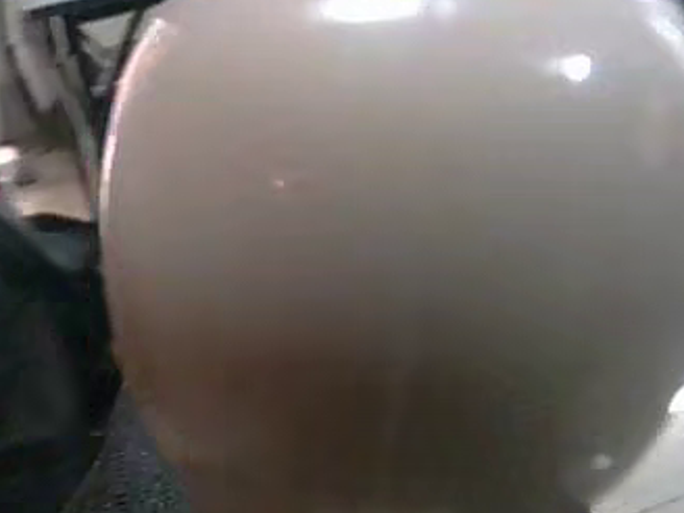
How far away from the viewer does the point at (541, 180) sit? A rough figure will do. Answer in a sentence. Seen from the camera, the point at (541, 180) lies at a depth of 0.05 m.
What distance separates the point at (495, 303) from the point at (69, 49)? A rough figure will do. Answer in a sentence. In the real scene, the point at (495, 303) and the point at (69, 49) are separated by 1.14 m, point to point.
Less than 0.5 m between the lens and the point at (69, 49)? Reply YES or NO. NO
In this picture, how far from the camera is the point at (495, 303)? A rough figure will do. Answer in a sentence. The camera sees the point at (495, 303) at a depth of 0.05 m.
